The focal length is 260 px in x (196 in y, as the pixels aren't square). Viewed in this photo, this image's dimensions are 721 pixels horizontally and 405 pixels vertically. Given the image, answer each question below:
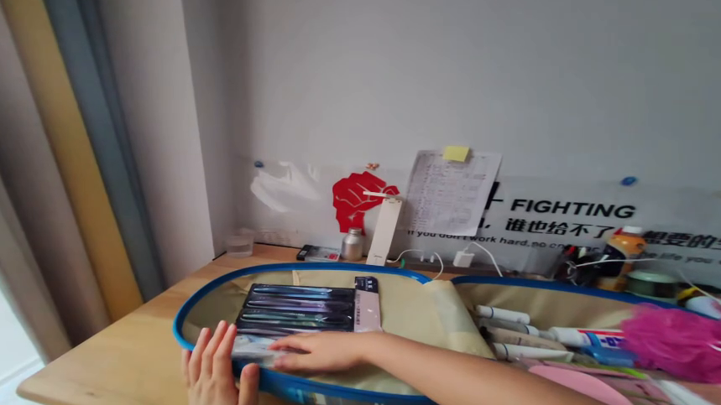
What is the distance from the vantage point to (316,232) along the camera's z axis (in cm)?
94.2

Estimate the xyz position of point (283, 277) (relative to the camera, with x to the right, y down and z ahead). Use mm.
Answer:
(-166, 215, 537)

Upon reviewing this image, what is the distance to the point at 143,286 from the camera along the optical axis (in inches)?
26.41

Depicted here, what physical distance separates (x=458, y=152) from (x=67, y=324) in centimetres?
109.6

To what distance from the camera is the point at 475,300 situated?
0.548m

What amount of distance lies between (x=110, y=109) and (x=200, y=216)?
365mm

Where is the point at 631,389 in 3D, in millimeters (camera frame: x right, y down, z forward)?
(338, 315, 359)

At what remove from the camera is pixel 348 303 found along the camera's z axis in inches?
18.93

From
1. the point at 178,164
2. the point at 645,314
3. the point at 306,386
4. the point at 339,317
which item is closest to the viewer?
the point at 306,386

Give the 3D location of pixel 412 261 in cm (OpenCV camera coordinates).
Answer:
(15.3, 24.2, 81.6)

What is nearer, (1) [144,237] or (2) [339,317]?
(2) [339,317]

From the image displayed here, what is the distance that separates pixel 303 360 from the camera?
28.5 cm

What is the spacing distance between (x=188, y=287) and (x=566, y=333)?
76.8cm

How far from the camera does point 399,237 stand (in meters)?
0.847

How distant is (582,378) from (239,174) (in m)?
0.927

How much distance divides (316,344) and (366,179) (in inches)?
22.58

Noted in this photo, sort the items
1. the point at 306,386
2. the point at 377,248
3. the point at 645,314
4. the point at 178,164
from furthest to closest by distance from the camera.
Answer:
the point at 377,248, the point at 178,164, the point at 645,314, the point at 306,386

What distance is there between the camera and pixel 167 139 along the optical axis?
1.974 feet

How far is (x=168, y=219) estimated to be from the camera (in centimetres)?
66.9

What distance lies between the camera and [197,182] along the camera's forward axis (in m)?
0.647

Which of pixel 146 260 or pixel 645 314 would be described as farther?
pixel 146 260

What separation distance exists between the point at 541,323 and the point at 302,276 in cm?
48.5
